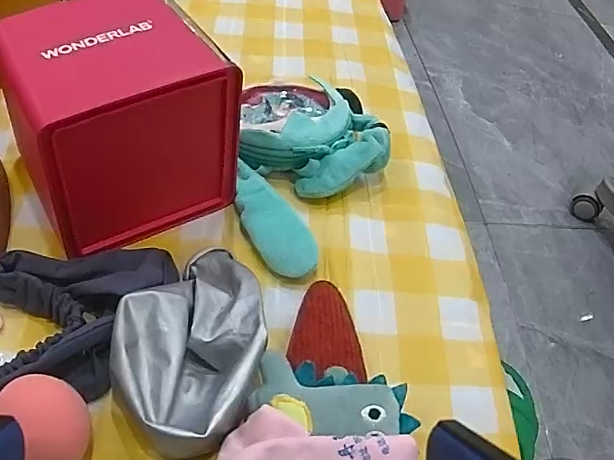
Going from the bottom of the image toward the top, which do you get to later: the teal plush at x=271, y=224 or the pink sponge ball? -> the teal plush
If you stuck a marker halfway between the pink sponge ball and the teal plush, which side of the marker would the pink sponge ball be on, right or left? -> left
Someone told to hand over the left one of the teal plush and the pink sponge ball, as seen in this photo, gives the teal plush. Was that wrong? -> yes
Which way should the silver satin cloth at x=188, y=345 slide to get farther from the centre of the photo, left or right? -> left
